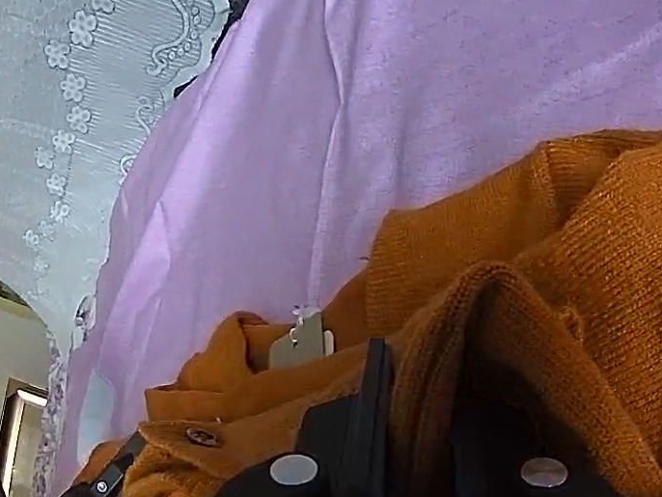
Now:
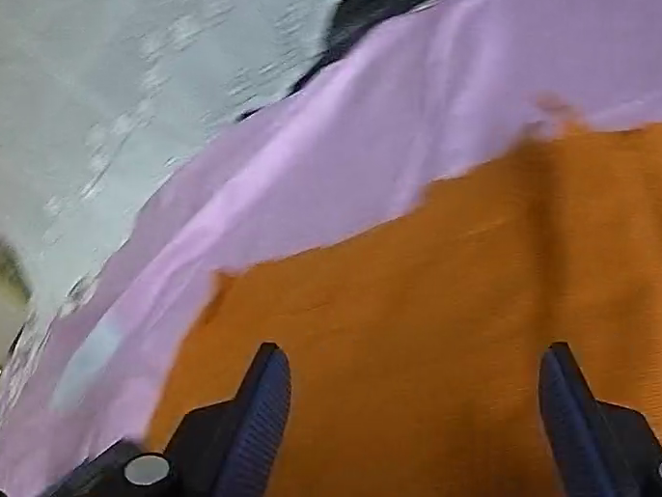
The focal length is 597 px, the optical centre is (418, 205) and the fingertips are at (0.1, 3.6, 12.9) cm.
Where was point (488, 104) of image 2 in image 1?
[401, 72]
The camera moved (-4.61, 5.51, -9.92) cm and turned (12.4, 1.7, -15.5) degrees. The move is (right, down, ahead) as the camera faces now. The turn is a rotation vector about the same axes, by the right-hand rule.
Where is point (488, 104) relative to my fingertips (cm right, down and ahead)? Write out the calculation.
Match in image 1: (401, 72)
Lens distortion: small
With the camera's turn undone = (401, 72) rotated by (-12.4, -1.7, 15.5) degrees = (402, 200)
Disparity in y = 200 - 104 = 96 px
Pixels from centre = 200 - 205 = -5 px
Depth = (focal length * move down - pixels from centre * move ahead) / disparity = (597 * 5.51 - (-5) * (-9.92)) / 96 = (3289.47 - 49.6) / 96 = 3239.87 / 96 = 33.7 cm
Right of the camera ≈ 4.1 cm
Down from the camera ≈ -5.8 cm
From the fingertips = (right, down, depth) - fingertips = (4.1, -5.8, 33.7) - (0.1, 3.6, 12.9) = (4.0, -9.4, 20.8) cm
If I closed now, would that point be between the fingertips? no
